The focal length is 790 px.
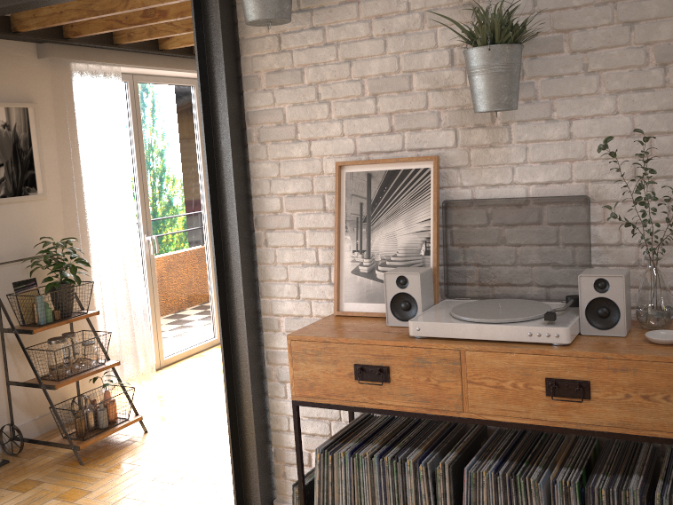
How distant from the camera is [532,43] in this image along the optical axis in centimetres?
263

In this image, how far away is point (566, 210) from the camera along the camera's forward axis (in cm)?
265

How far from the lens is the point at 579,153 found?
103 inches

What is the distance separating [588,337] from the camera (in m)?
2.40

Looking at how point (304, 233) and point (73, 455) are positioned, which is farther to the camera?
point (73, 455)

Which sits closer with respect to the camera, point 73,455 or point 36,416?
point 73,455

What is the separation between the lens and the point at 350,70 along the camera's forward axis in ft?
9.70

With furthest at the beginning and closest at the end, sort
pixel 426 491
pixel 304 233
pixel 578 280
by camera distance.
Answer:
1. pixel 304 233
2. pixel 426 491
3. pixel 578 280

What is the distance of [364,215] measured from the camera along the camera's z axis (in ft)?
9.65

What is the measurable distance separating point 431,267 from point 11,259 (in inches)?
114

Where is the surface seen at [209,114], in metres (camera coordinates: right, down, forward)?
(-0.52, -0.57, 3.22)

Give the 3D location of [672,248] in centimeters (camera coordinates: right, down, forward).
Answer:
(108, -1, 253)

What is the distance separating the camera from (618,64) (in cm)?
252

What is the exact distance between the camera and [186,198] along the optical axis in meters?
6.39

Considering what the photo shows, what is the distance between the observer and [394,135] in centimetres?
291

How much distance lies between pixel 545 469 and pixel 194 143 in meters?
4.67

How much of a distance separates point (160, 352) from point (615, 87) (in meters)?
4.41

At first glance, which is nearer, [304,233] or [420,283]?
[420,283]

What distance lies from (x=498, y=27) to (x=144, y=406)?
371 centimetres

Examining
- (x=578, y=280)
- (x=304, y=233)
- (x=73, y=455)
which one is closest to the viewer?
(x=578, y=280)

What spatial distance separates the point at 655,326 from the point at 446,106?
1027mm

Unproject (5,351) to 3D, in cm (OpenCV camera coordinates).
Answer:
(-185, 56, 441)

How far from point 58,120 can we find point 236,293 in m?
2.27
